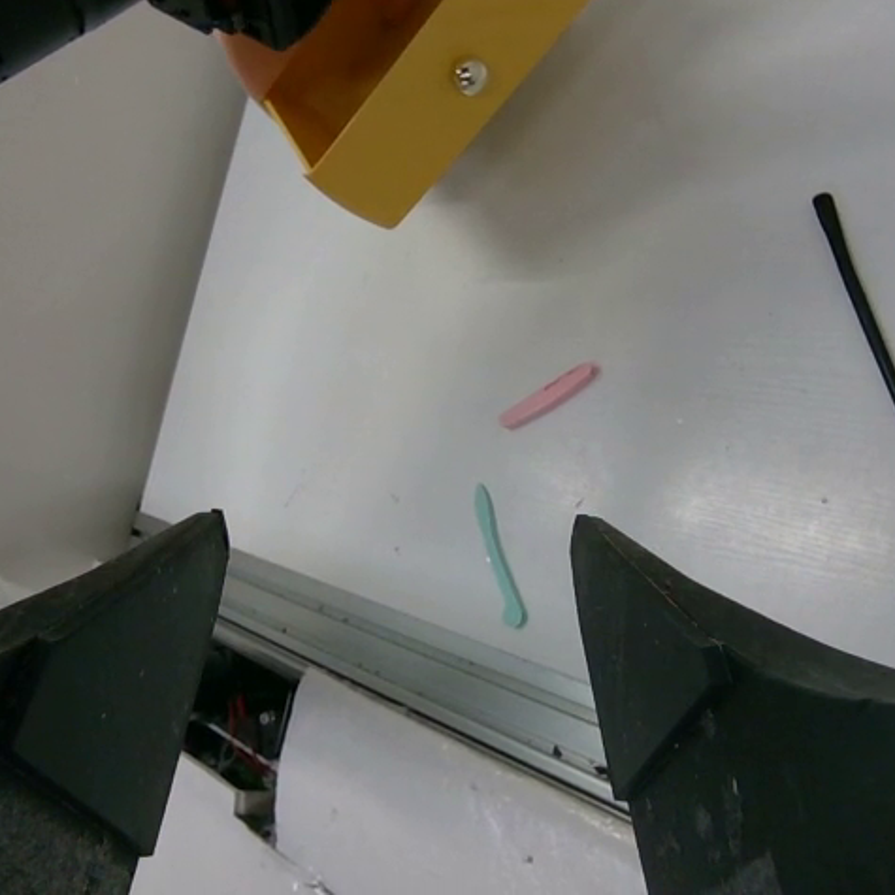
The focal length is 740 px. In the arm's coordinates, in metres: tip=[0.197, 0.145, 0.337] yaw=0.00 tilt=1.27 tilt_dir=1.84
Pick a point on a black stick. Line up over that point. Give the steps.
Black stick: pixel (828, 211)
Going straight down, the gripper lands at: (823, 614)
Offset right in the image ~ 0.037 m
Offset up in the image ~ 0.221 m
Image right, in the arm's axes = (cos(yaw), sin(yaw)) = (cos(0.00), sin(0.00)) = (1.000, 0.000)
Image up, in the arm's axes = (-sin(yaw), cos(yaw)) = (0.000, 1.000)
Move = offset right * image right + offset up * image up = 0.037 * (1.000, 0.000) + 0.221 * (0.000, 1.000) = (0.037, 0.221) m
Target = tip + move = (0.197, 0.145) + (0.037, 0.221) = (0.234, 0.366) m
Length of the move = sqrt(0.037**2 + 0.221**2) = 0.224 m
Lined up before the move (within 0.02 m)? 0.224 >= 0.02, so no
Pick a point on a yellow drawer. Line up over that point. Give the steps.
Yellow drawer: pixel (379, 98)
Going straight down, the gripper lands at: (823, 614)
Offset right in the image ~ -0.155 m
Offset up in the image ~ 0.298 m
Image right, in the arm's axes = (cos(yaw), sin(yaw)) = (cos(0.00), sin(0.00)) = (1.000, 0.000)
Image up, in the arm's axes = (-sin(yaw), cos(yaw)) = (0.000, 1.000)
Move = offset right * image right + offset up * image up = -0.155 * (1.000, 0.000) + 0.298 * (0.000, 1.000) = (-0.155, 0.298) m
Target = tip + move = (0.197, 0.145) + (-0.155, 0.298) = (0.042, 0.443) m
Length of the move = sqrt((-0.155)**2 + 0.298**2) = 0.336 m
Lined up before the move (within 0.02 m)? 0.336 >= 0.02, so no
